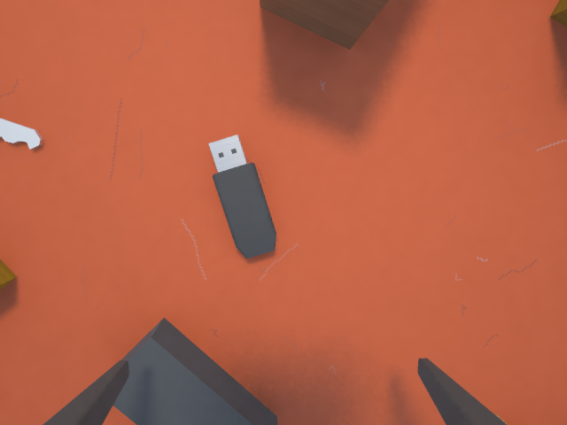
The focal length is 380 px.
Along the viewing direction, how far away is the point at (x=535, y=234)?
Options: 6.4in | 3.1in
6.4in
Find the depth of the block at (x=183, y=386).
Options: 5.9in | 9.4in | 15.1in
5.9in
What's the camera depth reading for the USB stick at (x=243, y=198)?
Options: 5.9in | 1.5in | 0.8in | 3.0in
5.9in
